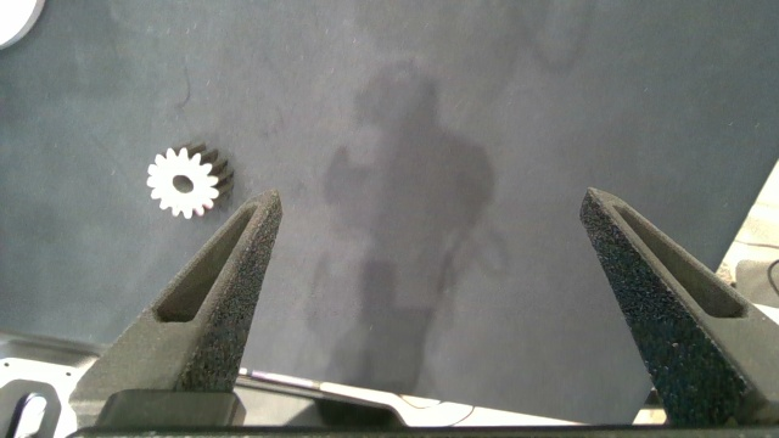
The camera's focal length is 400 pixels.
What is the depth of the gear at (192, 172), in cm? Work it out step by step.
True size ≈ 5.6 cm
Endpoints: (159, 206), (215, 150)
Apparent size = √((215 − 159)² + (206 − 150)²) = 79 px
Distance from the camera = focal length × true size / apparent size = 400 × 5.6 / 79 = 28.4 cm
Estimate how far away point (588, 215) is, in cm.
12.2
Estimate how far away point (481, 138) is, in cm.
29.9
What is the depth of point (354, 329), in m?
0.356
